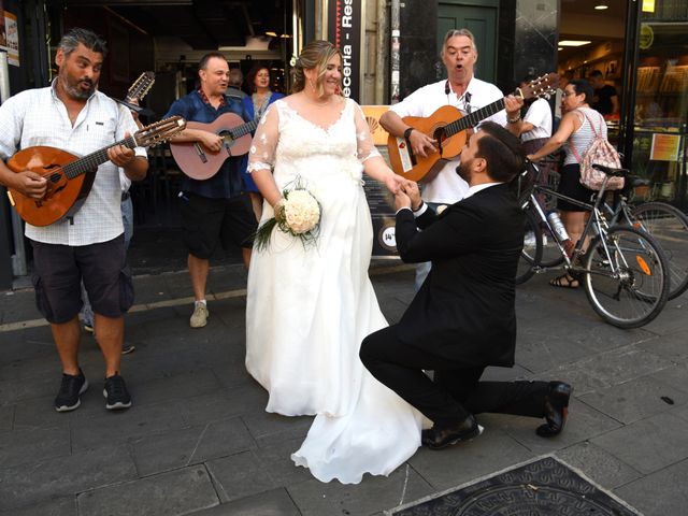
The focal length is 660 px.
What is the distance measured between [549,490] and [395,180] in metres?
1.61

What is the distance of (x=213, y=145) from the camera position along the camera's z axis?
15.9 ft

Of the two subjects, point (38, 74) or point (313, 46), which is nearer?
point (313, 46)

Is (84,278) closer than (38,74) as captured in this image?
Yes

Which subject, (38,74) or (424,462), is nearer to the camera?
(424,462)

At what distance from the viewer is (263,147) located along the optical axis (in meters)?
3.73

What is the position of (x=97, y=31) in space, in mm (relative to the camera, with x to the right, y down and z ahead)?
(-3799, -3485, 10102)

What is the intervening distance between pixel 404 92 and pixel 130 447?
17.4 feet

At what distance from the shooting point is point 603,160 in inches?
212

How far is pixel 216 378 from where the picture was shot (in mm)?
4094

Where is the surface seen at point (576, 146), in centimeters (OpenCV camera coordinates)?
(202, -96, 568)

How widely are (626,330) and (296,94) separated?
2.90m

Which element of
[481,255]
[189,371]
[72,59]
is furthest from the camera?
[189,371]

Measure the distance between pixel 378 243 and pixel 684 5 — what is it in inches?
237

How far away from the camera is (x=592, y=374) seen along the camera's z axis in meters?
4.01

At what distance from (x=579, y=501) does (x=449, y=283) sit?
106 cm

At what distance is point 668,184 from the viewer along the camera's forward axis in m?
9.33

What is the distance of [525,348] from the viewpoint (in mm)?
4445

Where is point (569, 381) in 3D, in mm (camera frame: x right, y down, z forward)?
(1351, 738, 3934)

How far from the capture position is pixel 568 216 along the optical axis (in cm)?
582

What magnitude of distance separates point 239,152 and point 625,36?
6.56 metres

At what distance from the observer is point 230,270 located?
260 inches

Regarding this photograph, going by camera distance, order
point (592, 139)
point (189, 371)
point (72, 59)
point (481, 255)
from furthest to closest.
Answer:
point (592, 139)
point (189, 371)
point (72, 59)
point (481, 255)
